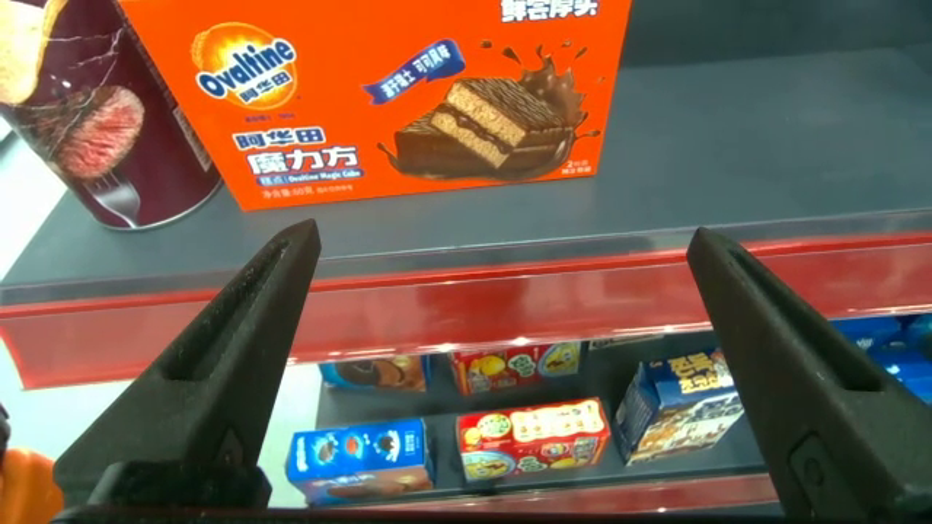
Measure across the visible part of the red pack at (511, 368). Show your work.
Physical size ≈ 14.6 cm
Edge pixels: (454, 374), (579, 362)
Apparent size = √((579 - 454)² + (374 - 362)²) = 126 px
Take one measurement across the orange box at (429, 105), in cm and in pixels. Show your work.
Physical size ≈ 16.8 cm
Edge pixels: (181, 105), (609, 105)
Apparent size = 609 - 181 = 428 px
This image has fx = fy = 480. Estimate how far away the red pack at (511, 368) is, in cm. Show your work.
Distance from the camera = focal length · physical size / apparent size = 480 · 14.6 / 126 = 55.6 cm
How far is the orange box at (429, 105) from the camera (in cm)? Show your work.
Distance from the camera = focal length · physical size / apparent size = 480 · 16.8 / 428 = 18.8 cm
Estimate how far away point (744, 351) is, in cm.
10.0
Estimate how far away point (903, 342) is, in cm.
49.7
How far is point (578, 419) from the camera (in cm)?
46.2
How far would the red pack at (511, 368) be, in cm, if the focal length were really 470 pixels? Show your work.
Distance from the camera = focal length · physical size / apparent size = 470 · 14.6 / 126 = 54.5 cm
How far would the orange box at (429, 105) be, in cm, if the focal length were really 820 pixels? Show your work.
Distance from the camera = focal length · physical size / apparent size = 820 · 16.8 / 428 = 32.2 cm
